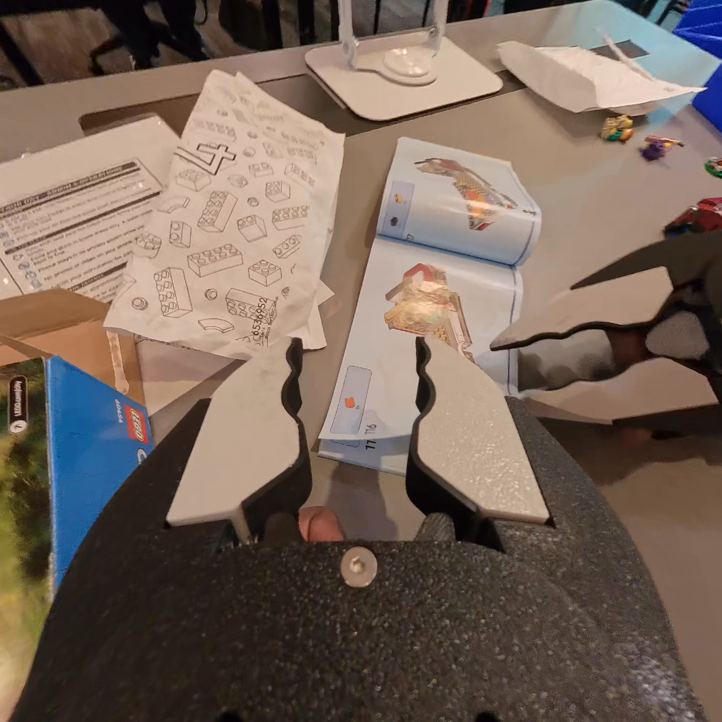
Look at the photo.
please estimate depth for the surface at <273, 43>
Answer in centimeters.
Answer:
147 cm.
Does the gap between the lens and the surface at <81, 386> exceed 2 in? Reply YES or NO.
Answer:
YES.
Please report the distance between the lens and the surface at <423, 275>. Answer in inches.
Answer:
10 in.
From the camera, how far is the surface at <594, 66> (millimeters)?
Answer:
389 mm.
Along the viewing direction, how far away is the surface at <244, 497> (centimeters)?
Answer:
6 cm.
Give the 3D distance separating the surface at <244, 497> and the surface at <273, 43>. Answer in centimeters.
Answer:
215 cm.
